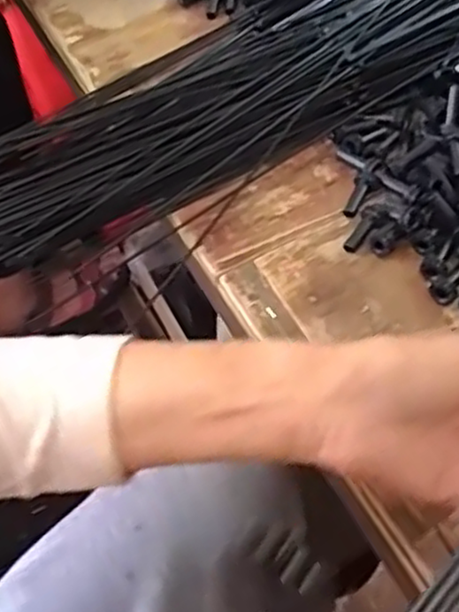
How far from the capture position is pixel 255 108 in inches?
21.31

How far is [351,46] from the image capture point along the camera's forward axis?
557 mm

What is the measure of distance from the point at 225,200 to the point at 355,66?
156 millimetres

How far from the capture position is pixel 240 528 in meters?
0.515

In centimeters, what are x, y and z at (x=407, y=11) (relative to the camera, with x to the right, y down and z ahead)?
(15.4, -25.6, 58.0)

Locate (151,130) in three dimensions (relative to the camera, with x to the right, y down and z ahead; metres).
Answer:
(-0.062, -0.142, 0.544)

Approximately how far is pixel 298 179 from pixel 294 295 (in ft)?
0.354

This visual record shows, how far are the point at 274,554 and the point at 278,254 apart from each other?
21.9 centimetres

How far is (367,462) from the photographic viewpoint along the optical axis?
1.048 feet

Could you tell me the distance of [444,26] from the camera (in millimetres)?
574

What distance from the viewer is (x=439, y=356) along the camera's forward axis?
306 mm

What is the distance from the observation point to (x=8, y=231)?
50.6 cm

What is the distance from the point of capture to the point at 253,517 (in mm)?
532

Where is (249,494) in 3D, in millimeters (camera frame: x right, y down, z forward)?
(14, 132, 534)

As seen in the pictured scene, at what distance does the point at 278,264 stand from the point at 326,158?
11.0 centimetres

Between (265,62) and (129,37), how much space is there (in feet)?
0.497

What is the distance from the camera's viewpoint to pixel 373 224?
0.511 metres
